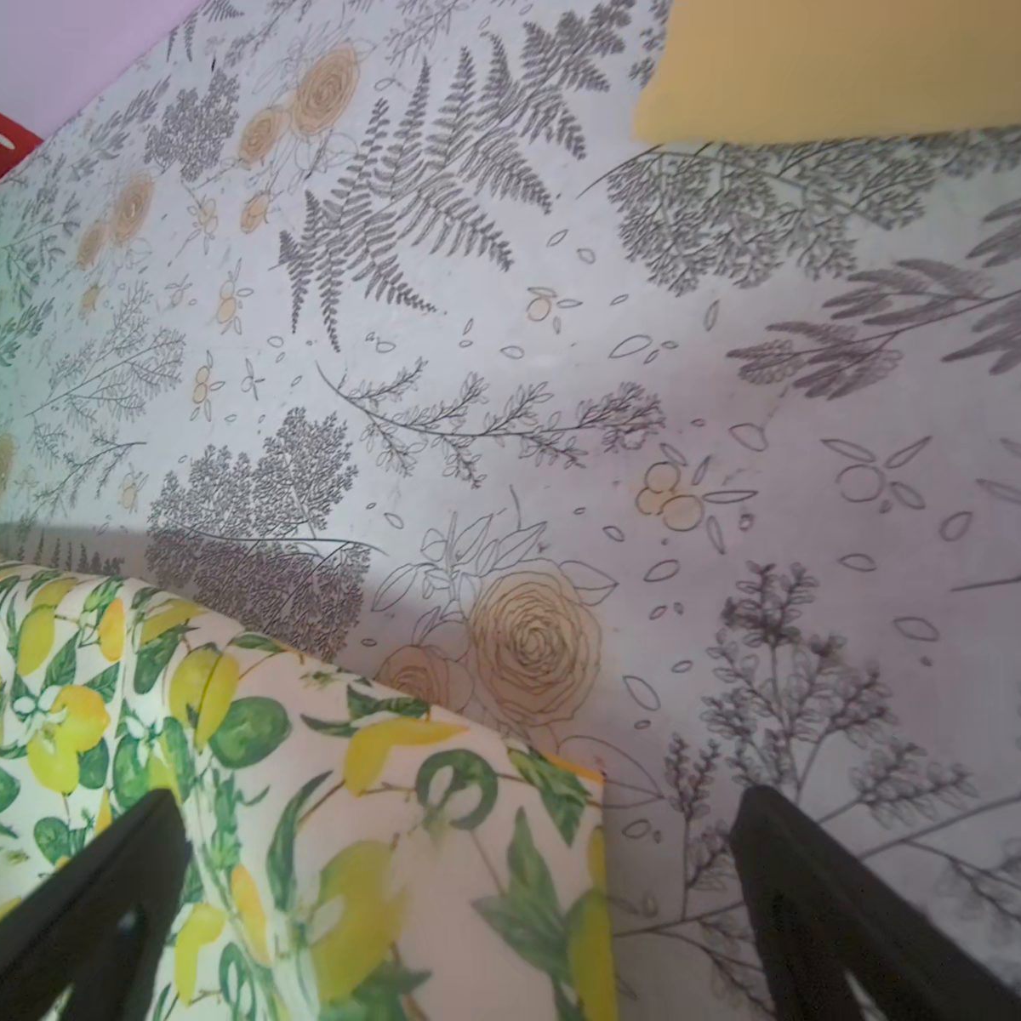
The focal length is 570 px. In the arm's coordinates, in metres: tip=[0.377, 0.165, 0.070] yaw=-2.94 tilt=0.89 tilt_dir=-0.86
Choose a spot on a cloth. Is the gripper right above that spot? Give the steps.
Cloth: at (399, 866)
Where the gripper would land: (550, 792)
Offset right in the picture ≈ -0.024 m
Offset up in the picture ≈ -0.011 m
Picture right, in the arm's axes = (cos(yaw), sin(yaw)) = (cos(-2.94), sin(-2.94)) = (-0.980, -0.200)
Picture up, in the arm's axes = (-sin(yaw), cos(yaw)) = (0.200, -0.980)
Move = offset right × picture right + offset up × picture up = -0.024 × (-0.980, -0.200) + (-0.011) × (0.200, -0.980) = (0.021, 0.016) m
Goal = tip + move = (0.377, 0.165) + (0.021, 0.016) = (0.398, 0.181) m
Length of the move = √(0.021² + 0.016²) = 0.026 m
Lined up (within 0.02 m)? 0.026 ≥ 0.02, so no
